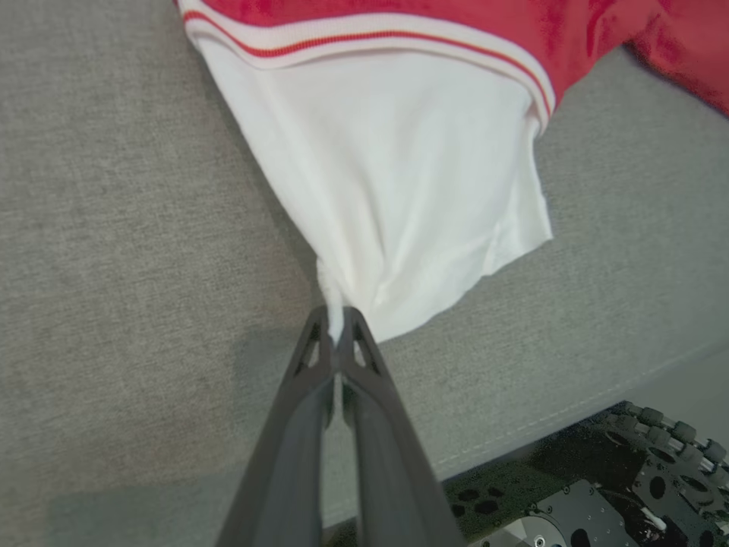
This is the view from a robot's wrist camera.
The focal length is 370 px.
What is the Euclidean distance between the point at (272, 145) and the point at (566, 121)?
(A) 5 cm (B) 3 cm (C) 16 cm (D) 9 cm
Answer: C
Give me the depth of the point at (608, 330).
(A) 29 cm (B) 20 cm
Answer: B
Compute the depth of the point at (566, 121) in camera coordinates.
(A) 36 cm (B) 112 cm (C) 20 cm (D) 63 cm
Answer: C
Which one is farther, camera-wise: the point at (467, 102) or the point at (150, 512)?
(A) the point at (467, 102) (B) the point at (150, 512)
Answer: A
